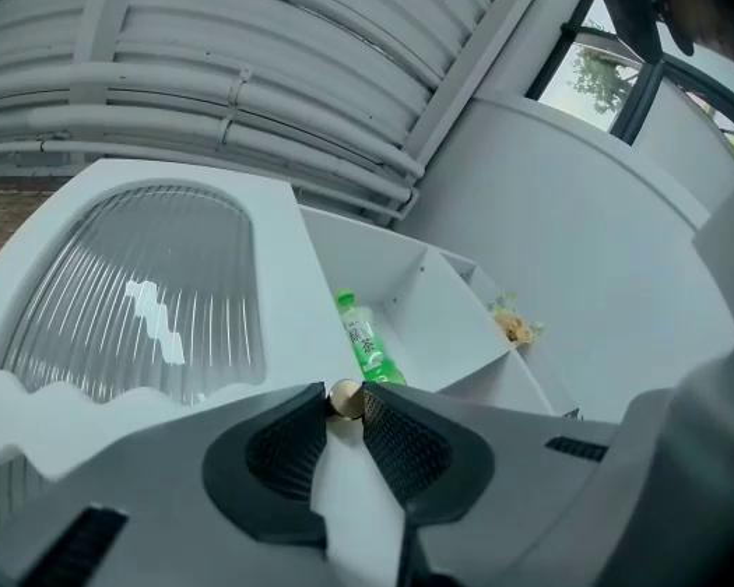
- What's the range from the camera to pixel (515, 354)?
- About 15.3 in
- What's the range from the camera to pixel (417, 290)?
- About 22.9 in
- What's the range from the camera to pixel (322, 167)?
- About 32.4 in
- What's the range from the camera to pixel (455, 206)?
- About 44.8 in
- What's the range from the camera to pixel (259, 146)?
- About 25.3 in
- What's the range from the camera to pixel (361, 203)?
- About 43.5 in
